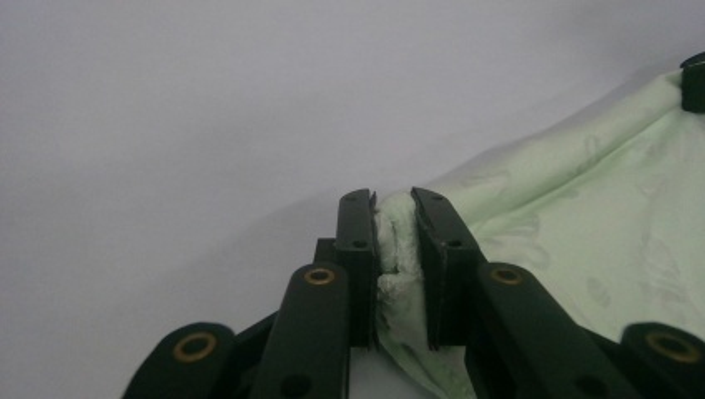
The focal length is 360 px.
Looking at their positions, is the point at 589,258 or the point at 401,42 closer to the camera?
the point at 589,258

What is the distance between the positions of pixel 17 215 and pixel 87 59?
2.79 inches

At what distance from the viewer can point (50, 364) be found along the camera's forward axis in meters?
0.089

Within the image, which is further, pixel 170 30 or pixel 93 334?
pixel 170 30

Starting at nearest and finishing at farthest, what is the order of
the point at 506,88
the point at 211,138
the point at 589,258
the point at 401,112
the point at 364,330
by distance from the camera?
the point at 364,330 < the point at 589,258 < the point at 211,138 < the point at 401,112 < the point at 506,88

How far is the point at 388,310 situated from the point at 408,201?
0.028m

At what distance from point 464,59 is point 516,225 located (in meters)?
0.108

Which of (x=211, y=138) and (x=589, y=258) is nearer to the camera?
(x=589, y=258)

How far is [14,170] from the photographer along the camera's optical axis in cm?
11.3

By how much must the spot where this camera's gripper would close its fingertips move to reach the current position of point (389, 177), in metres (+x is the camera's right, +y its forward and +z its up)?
(0.004, 0.022, 0.016)

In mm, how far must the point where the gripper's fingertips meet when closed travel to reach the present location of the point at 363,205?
19

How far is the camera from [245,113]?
14.1 cm

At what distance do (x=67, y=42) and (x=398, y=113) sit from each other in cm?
13.8

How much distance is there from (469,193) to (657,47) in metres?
0.217

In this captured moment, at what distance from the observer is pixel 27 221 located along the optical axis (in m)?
0.106

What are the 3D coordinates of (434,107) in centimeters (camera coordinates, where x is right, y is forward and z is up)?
(3.6, 16.0, 4.1)

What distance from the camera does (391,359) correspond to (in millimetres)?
85

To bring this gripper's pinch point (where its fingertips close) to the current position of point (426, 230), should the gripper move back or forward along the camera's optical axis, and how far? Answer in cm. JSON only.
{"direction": "back", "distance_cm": 3.0}

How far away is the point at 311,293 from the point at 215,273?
53 millimetres

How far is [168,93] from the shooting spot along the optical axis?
140mm

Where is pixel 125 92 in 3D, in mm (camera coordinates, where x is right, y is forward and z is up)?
(-87, 137, 41)

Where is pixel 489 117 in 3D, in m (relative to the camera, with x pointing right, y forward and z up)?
(0.062, 0.163, 0.037)

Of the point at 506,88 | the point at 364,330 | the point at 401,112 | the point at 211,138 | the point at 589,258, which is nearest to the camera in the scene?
the point at 364,330

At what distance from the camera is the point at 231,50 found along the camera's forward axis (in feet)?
0.519

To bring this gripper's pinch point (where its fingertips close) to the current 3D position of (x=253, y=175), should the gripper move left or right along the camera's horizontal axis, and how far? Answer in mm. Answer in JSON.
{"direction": "left", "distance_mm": 45}

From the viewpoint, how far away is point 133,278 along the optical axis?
10.3cm

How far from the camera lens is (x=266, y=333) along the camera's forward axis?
68mm
